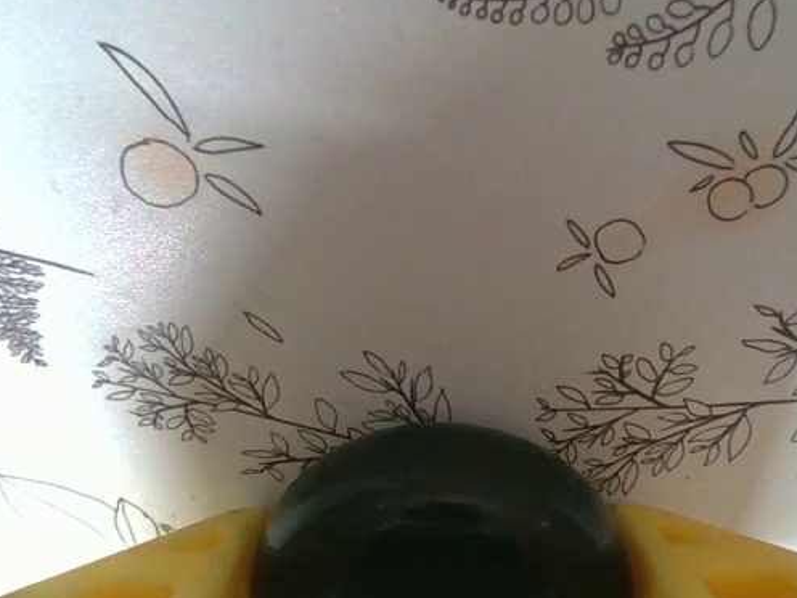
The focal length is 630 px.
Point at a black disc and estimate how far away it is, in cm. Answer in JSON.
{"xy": [442, 574], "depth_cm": 7.2}
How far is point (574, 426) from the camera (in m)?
0.084
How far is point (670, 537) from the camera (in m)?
0.079
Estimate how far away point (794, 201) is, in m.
0.070
